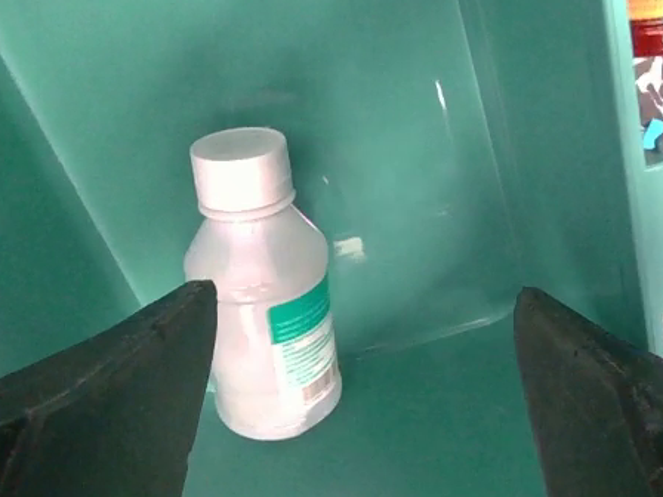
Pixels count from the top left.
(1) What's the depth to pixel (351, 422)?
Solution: 9.0 inches or so.
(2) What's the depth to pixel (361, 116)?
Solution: 8.3 inches or so.
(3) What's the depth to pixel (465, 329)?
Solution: 9.8 inches or so.
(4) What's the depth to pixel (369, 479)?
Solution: 8.1 inches or so.
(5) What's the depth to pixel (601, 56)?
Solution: 3.4 inches or so.
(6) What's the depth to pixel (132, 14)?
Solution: 7.7 inches or so.
